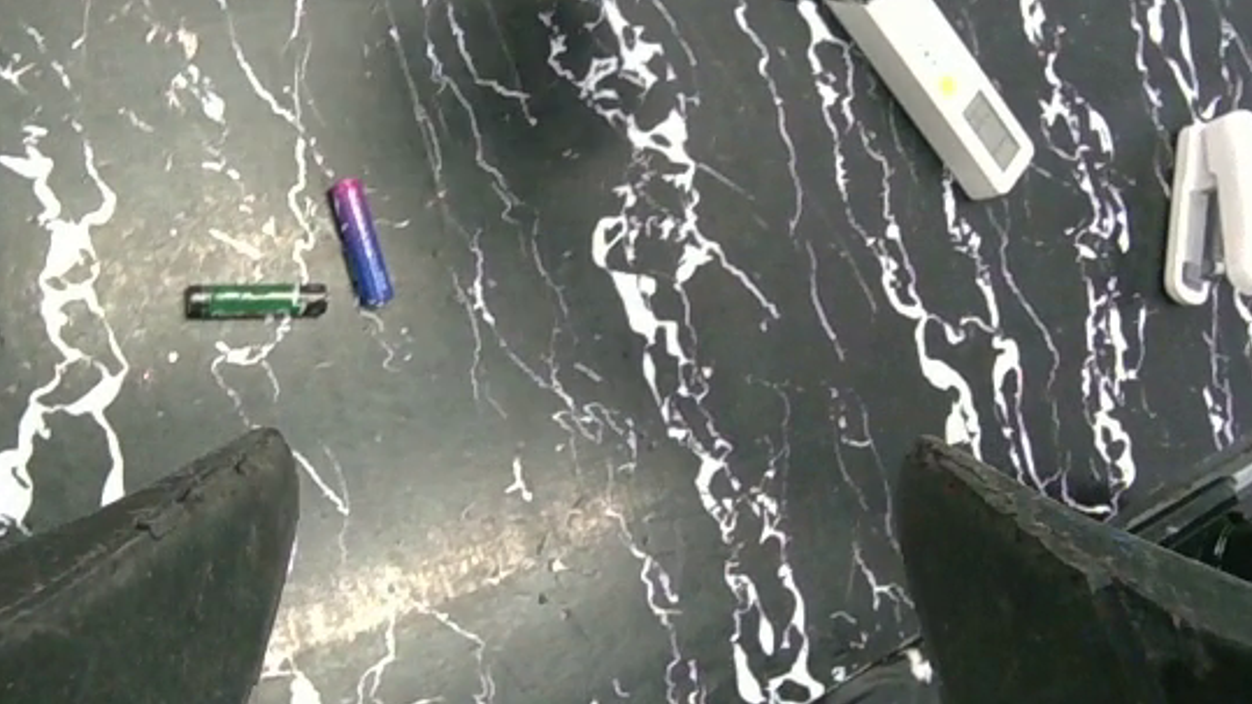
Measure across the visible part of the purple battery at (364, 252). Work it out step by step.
Real span: about 4.3 cm
Opposite edges: (344, 179), (378, 304)
Span in the image = sqrt((378 - 344)^2 + (304 - 179)^2) = 130 px
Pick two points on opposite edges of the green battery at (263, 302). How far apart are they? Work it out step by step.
Real span: about 4.3 cm
Opposite edges: (184, 302), (326, 302)
Span in the image = 326 - 184 = 142 px
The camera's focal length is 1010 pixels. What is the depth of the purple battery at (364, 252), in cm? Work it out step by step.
Distance from the camera = focal length * real span / span in the image = 1010 * 4.3 / 130 = 33.4 cm
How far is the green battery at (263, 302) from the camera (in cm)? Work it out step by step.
Distance from the camera = focal length * real span / span in the image = 1010 * 4.3 / 142 = 30.6 cm
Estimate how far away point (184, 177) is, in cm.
31.9
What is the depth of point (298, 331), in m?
0.332
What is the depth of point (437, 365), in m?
0.353
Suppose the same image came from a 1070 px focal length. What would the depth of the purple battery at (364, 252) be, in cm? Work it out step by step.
Distance from the camera = focal length * real span / span in the image = 1070 * 4.3 / 130 = 35.4 cm
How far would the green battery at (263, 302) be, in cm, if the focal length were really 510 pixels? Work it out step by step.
Distance from the camera = focal length * real span / span in the image = 510 * 4.3 / 142 = 15.4 cm
